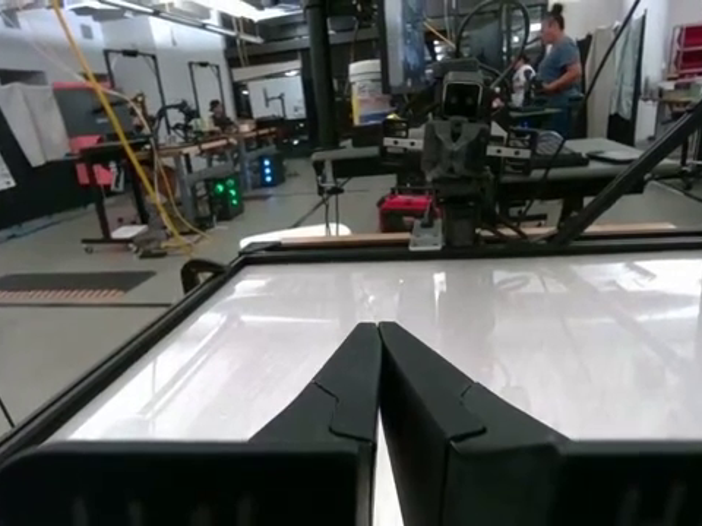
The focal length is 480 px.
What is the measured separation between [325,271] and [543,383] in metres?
0.41

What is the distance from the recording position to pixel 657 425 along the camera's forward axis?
1.170ft

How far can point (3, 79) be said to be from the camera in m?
5.35

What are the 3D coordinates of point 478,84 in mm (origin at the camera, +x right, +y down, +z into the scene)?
(148, -208, 554)

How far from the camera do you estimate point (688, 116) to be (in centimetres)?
65.1

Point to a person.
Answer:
(555,66)

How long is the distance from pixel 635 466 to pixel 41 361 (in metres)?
2.98

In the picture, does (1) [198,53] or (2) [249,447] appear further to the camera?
(1) [198,53]

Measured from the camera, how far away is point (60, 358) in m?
2.45

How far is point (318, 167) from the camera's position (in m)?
1.22

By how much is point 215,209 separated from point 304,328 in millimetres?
4841

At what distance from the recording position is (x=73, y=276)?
3858 millimetres

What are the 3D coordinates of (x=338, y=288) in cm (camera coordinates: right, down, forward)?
(-1.9, 3.7, 68.7)

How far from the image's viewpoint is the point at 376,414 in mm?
67

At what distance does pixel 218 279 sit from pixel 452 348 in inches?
15.85

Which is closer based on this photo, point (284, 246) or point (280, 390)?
point (280, 390)

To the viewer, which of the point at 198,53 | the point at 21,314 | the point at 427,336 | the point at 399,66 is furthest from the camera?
the point at 198,53

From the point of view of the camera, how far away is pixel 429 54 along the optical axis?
1.05 meters
